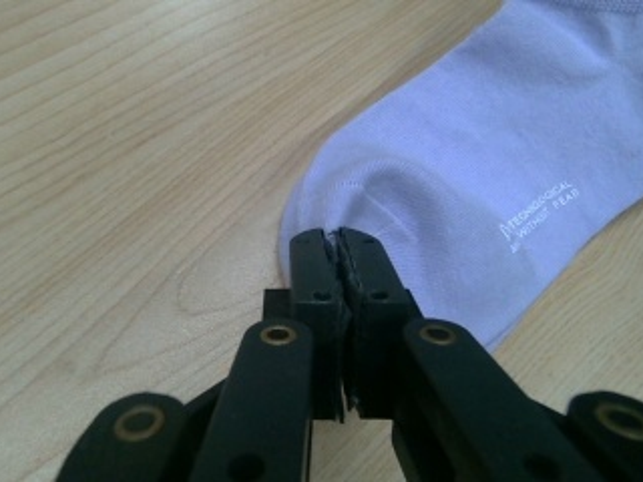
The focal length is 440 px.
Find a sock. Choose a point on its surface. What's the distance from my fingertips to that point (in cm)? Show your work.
Where the fingertips would meet: pixel (322, 270), depth ≈ 11.4 cm
Sock: pixel (491, 165), depth ≈ 14.4 cm
Forward = object depth − fingertip depth = 14.4 − 11.4 = 3.0 cm
Right of the fingertips ≈ 5.9 cm
Down from the fingertips ≈ -3.3 cm
Distance = √(forward² + right² + down²) = √(3.0² + 5.9² + (-3.3)²) = 7.4 cm
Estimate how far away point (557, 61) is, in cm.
15.1
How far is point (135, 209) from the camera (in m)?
0.144
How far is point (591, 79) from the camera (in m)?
0.152
